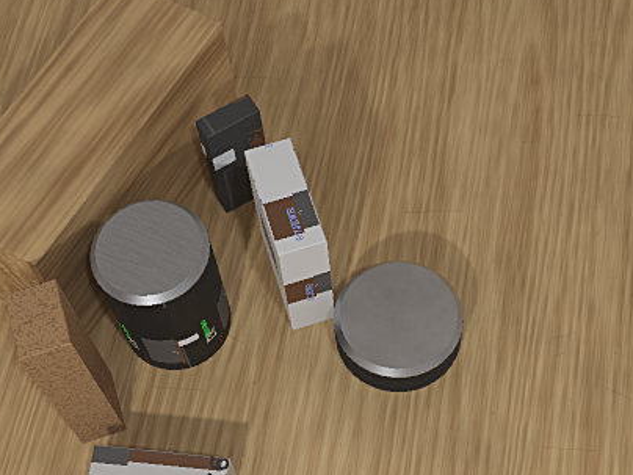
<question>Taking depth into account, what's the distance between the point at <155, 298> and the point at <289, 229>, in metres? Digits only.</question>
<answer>0.091</answer>
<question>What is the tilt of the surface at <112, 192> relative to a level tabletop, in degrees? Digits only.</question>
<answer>90</answer>
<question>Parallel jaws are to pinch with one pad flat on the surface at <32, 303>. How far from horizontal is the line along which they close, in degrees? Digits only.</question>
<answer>90</answer>
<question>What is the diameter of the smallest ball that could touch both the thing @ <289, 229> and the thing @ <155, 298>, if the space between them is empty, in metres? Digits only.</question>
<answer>0.037</answer>
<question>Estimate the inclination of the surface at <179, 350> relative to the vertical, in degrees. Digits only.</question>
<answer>0</answer>
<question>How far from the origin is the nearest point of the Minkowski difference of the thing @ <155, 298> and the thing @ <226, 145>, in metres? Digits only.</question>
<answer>0.055</answer>
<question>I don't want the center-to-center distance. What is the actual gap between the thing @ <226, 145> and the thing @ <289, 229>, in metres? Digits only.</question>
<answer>0.029</answer>
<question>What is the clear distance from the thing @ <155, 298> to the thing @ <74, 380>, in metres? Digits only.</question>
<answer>0.021</answer>
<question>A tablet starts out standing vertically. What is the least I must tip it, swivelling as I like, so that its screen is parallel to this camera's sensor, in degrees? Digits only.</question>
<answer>60</answer>
